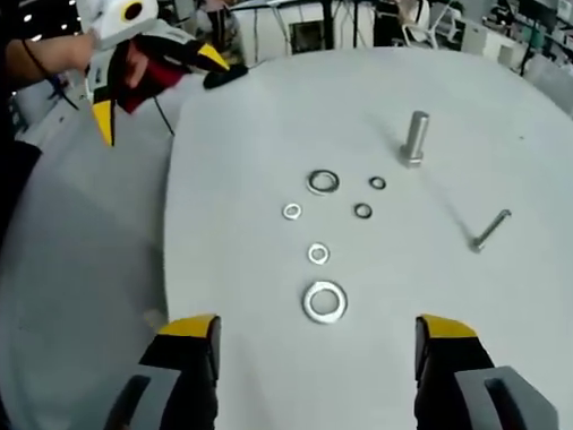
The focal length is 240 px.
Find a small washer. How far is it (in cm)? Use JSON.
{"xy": [322, 285], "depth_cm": 18.9}
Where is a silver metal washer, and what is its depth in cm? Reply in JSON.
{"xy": [291, 212], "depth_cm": 23.5}
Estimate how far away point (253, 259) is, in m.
0.208
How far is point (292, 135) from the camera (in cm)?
31.0
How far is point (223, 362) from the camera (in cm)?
15.5
